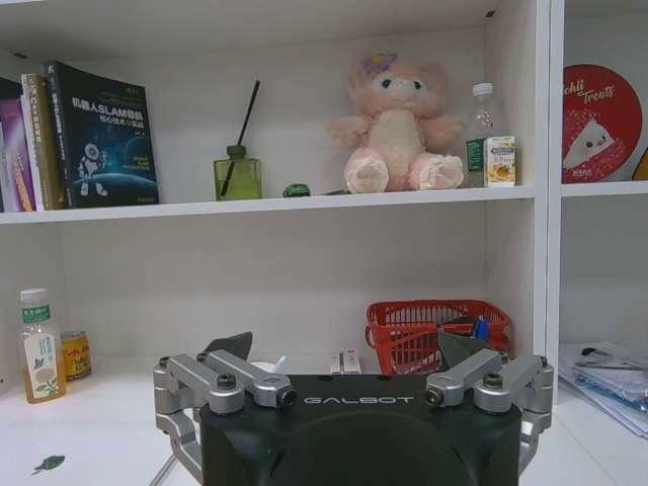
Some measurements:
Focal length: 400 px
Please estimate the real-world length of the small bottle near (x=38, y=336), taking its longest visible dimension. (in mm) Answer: Physically, the small bottle near (x=38, y=336) is about 211 mm in length.
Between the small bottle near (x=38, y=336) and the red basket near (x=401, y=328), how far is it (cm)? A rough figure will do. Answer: The Euclidean distance from the red basket near (x=401, y=328) to the small bottle near (x=38, y=336) measures 65 cm.
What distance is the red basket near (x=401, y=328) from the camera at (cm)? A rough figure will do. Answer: The red basket near (x=401, y=328) has a depth from the camera of 69 cm.
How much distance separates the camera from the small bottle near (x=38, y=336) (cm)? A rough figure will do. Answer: The small bottle near (x=38, y=336) is at a depth of 71 cm.
